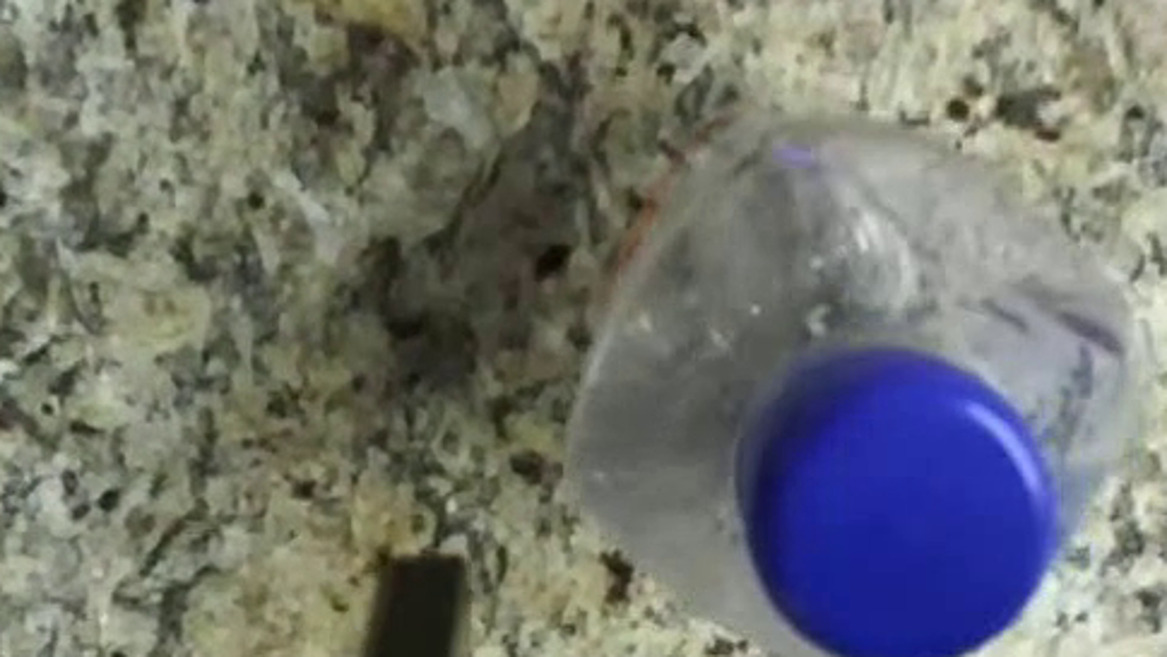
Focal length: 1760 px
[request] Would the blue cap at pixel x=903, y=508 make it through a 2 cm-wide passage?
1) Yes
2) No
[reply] 2
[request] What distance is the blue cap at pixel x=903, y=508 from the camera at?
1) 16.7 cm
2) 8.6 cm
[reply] 1
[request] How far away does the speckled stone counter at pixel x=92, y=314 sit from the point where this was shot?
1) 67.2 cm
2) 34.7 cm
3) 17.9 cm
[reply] 2
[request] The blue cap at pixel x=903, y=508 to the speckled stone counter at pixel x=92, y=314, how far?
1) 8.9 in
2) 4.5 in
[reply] 1
